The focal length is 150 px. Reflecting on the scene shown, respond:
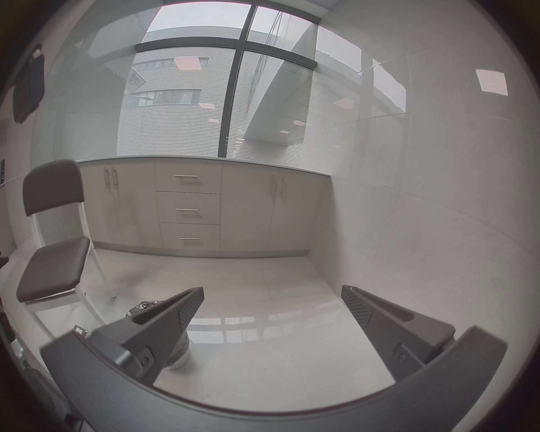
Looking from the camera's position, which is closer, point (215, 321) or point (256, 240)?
point (215, 321)

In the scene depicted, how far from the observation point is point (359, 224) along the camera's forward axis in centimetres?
80.2

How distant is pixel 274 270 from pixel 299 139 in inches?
51.84

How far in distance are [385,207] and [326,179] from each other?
0.53 metres

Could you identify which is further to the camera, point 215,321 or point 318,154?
point 318,154

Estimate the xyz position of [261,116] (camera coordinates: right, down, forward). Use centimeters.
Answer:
(-7.9, -96.2, 124.1)

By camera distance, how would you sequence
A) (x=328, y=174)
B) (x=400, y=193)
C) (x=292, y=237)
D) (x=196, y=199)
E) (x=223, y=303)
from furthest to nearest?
(x=292, y=237) → (x=328, y=174) → (x=196, y=199) → (x=223, y=303) → (x=400, y=193)

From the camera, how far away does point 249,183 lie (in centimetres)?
95.3

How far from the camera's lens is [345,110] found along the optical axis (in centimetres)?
84.6

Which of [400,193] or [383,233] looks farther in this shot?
[383,233]

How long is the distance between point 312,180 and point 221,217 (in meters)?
0.72

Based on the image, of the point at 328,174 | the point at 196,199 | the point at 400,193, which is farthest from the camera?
the point at 328,174

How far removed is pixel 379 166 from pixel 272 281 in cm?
101.0

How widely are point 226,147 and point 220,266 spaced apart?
1.03m

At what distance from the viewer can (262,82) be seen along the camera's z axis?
107.0 cm

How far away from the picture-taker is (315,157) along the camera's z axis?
4.093ft

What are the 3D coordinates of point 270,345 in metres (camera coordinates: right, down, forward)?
(0.004, 0.631, 0.569)

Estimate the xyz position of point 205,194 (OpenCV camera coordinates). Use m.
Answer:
(-0.425, -0.145, 0.905)

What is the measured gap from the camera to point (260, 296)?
864mm

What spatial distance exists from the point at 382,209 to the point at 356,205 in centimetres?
18.7

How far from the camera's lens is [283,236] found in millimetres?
1181

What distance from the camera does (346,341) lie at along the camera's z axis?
588mm

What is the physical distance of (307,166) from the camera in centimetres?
139.4
